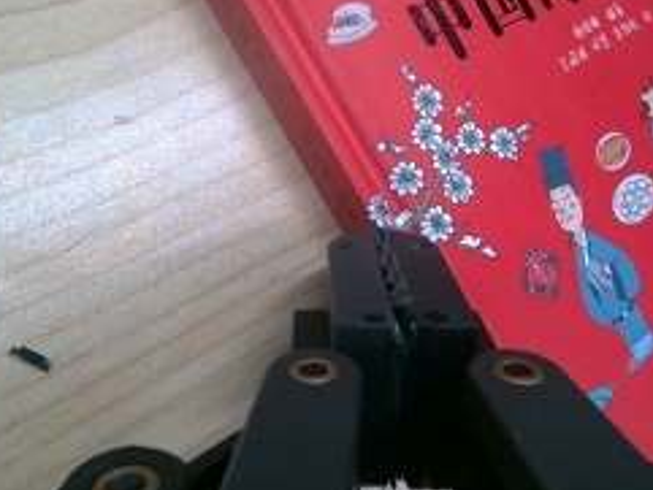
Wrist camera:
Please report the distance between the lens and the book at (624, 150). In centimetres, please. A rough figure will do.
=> Approx. 13 cm
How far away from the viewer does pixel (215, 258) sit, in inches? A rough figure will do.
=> Approx. 4 in
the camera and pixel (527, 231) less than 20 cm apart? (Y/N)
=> Y
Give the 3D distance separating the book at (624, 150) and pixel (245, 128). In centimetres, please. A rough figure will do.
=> Approx. 9 cm
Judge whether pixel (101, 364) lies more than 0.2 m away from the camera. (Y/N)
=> N
